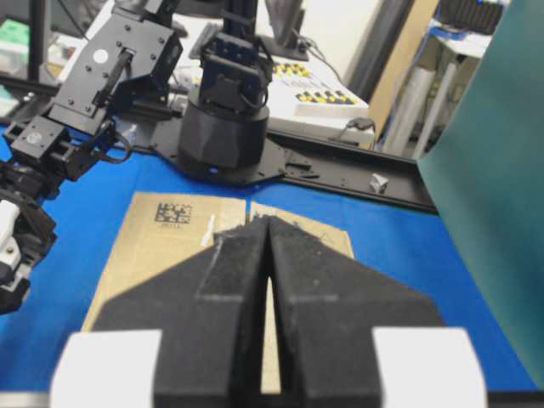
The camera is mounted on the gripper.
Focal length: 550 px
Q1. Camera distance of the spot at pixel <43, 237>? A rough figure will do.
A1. 393 millimetres

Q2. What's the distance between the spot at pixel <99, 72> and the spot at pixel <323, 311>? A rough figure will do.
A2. 401 millimetres

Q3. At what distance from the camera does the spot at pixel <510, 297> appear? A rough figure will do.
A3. 657 millimetres

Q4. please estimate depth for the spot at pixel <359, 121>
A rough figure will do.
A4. 1274 millimetres

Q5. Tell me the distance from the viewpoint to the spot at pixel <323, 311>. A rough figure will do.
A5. 74 millimetres

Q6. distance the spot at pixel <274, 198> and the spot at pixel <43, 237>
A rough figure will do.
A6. 433 millimetres

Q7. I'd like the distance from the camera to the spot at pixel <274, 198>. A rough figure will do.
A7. 790 millimetres

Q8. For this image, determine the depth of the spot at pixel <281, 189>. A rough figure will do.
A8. 820 millimetres

